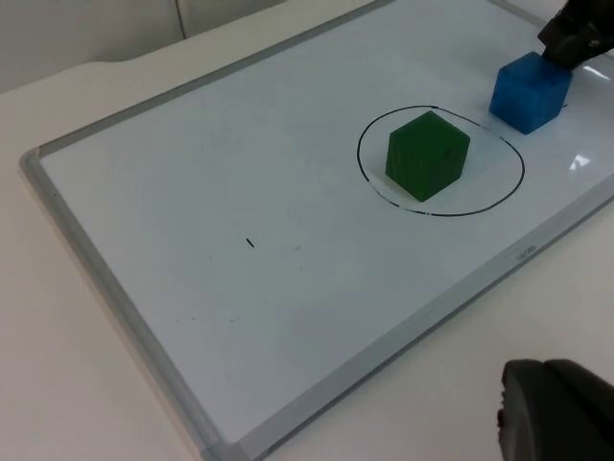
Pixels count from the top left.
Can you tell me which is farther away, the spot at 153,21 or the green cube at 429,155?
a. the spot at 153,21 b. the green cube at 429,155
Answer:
a
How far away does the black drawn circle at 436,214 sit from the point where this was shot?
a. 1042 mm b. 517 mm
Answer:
b
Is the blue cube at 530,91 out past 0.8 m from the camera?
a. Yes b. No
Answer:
b
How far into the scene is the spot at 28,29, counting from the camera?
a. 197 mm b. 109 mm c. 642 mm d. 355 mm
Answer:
c
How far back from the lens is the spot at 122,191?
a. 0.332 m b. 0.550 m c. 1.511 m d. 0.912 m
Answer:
b
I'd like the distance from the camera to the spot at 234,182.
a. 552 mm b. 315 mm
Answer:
a
